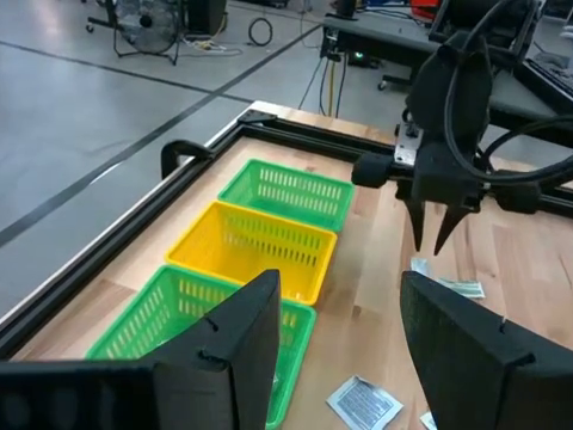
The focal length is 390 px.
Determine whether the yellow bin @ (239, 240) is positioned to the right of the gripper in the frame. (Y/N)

N

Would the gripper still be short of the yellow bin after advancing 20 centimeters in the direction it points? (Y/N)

Y

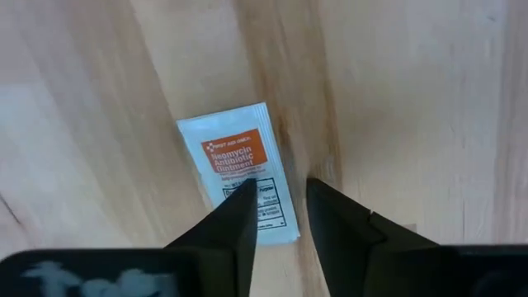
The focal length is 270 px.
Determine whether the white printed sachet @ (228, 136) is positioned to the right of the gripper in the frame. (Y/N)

N

